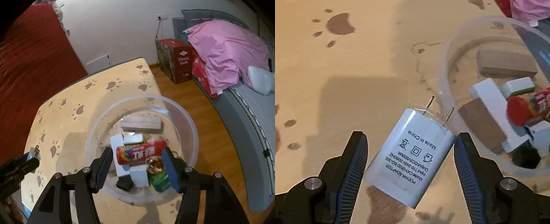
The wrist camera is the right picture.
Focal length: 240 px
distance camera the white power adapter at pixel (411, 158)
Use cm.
11.2
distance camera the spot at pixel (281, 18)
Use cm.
29.2
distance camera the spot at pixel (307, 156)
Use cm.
22.9
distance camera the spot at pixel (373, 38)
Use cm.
30.1
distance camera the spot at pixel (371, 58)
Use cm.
28.8
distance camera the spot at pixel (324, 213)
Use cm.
7.2
